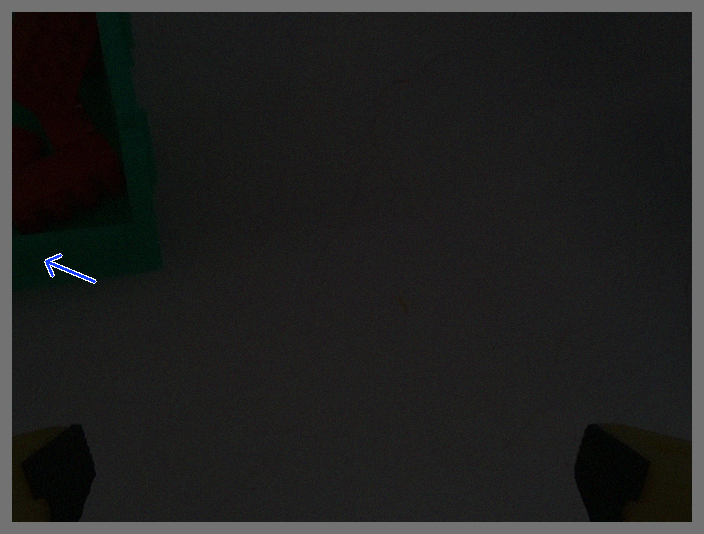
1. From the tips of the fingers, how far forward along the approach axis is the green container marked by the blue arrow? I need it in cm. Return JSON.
{"estimate_cm": 14}
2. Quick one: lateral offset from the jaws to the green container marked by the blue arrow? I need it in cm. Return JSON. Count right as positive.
{"right_cm": -14}
